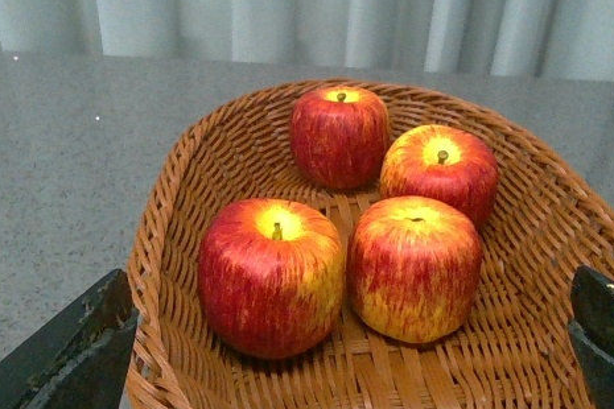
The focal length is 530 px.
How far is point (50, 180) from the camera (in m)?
0.408
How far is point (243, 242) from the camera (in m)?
0.227
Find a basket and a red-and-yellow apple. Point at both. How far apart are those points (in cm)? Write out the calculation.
Basket: at (493, 397), depth ≈ 23.7 cm
Red-and-yellow apple: at (340, 127), depth ≈ 34.0 cm
Offset across the image ≈ 14.3 cm
Depth offset = 34.0 − 23.7 = 10.3 cm
Total distance = √(offset across the image² + depth offset²) = √(14.3² + 10.3²) = 17.6 cm
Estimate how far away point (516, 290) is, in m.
0.296
